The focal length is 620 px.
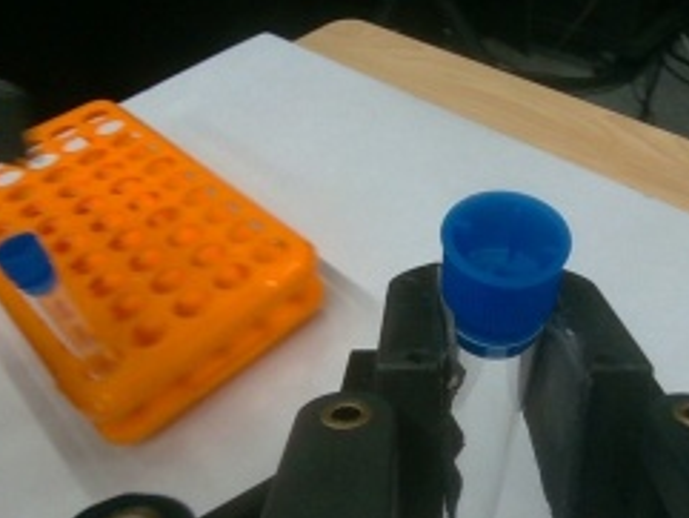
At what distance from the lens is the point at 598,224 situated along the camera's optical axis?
350 mm

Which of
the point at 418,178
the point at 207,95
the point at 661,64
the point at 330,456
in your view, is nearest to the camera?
the point at 330,456

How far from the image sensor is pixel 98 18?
1.097 meters

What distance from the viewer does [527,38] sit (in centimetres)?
152.6

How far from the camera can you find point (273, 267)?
30.3 centimetres

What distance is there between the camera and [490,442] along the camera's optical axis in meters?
0.094

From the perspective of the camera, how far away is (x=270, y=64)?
561 millimetres

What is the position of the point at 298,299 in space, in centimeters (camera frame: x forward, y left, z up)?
(32.3, 2.2, -2.1)

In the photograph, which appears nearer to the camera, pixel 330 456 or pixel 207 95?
pixel 330 456

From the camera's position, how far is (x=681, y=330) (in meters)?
0.288

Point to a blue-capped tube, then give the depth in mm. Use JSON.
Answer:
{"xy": [484, 416], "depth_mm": 91}

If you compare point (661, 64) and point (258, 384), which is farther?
point (661, 64)

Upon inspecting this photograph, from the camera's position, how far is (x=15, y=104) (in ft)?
0.644

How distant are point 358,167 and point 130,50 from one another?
0.870m

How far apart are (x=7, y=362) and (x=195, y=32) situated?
1.020 meters

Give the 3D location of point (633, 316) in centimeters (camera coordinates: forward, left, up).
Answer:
(29.9, -14.7, -2.9)

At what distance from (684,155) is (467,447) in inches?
15.73

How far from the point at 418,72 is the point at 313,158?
6.46 inches
